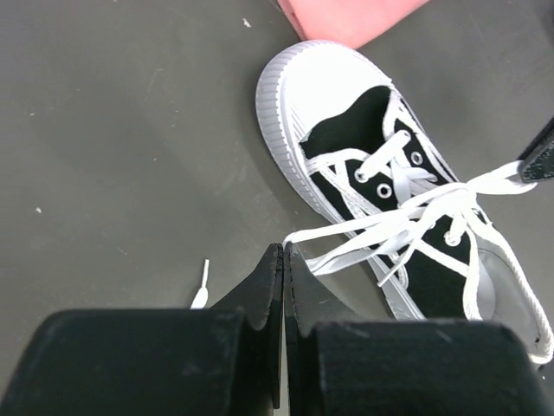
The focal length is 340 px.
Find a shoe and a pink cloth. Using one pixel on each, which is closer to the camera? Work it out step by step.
Shoe: pixel (351, 146), depth ≈ 19.9 cm
Pink cloth: pixel (349, 22), depth ≈ 23.2 cm
Compare the depths: 19.9 < 23.2
Closer to the camera: shoe
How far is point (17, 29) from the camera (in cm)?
17.8
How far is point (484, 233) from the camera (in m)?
0.19
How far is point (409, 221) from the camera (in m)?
0.17
